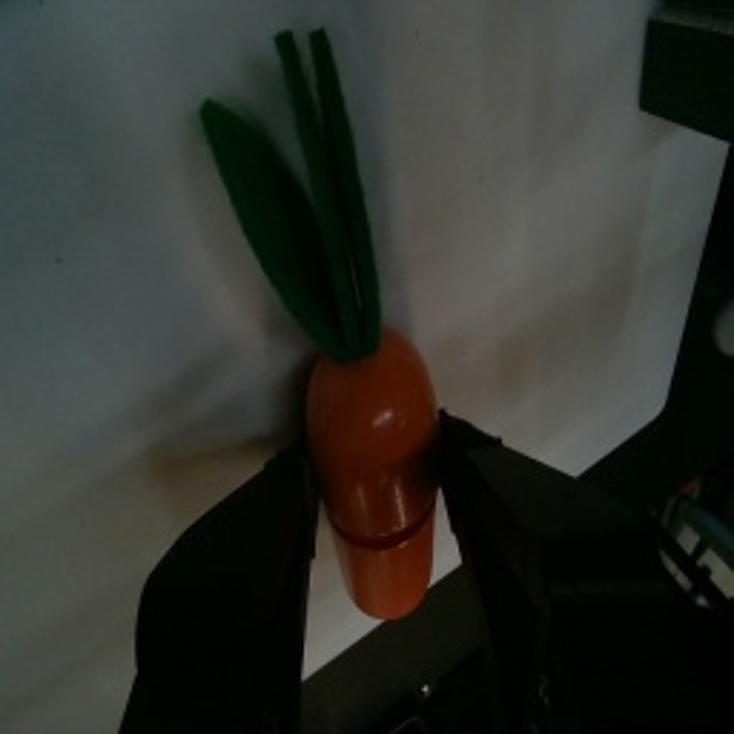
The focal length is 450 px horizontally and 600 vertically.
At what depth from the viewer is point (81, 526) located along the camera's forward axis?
12.6 cm

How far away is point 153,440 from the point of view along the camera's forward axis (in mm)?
122

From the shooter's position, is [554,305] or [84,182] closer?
[84,182]

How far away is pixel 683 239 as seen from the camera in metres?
0.168

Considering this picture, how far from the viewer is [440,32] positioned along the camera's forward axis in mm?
101

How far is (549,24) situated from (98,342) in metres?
0.123

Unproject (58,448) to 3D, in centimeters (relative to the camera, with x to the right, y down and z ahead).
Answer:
(-7.8, 1.5, 11.3)

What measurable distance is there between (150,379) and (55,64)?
55 millimetres

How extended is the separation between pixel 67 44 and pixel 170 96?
0.056 feet

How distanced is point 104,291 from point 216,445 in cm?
4.5

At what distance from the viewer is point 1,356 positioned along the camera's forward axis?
3.87 inches

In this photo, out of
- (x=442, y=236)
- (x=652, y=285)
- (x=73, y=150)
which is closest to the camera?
(x=73, y=150)

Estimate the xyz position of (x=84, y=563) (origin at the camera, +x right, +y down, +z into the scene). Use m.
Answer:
(-0.084, 0.043, 0.132)

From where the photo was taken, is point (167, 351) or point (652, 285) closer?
point (167, 351)

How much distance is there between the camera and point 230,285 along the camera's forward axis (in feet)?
0.362

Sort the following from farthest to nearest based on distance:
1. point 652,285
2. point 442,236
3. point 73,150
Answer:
point 652,285, point 442,236, point 73,150

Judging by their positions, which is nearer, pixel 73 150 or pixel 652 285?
pixel 73 150

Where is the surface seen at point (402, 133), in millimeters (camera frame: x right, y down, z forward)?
(8, -43, 108)

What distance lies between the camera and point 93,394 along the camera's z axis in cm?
11.0

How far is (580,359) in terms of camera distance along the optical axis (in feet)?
0.585

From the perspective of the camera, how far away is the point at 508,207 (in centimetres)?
13.1

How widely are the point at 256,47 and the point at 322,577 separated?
0.467 feet
